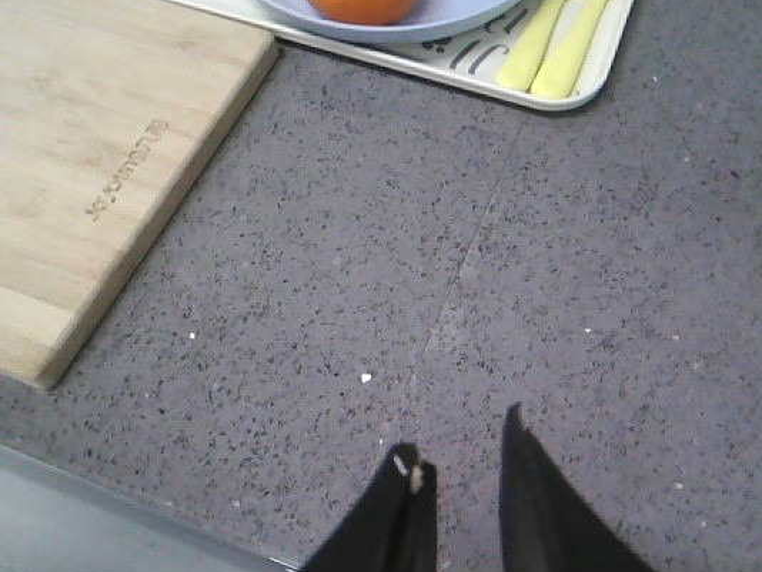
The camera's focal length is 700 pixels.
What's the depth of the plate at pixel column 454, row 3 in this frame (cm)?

45.1

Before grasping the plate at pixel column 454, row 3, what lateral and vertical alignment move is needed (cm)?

0.5 to the left; 9.0 up

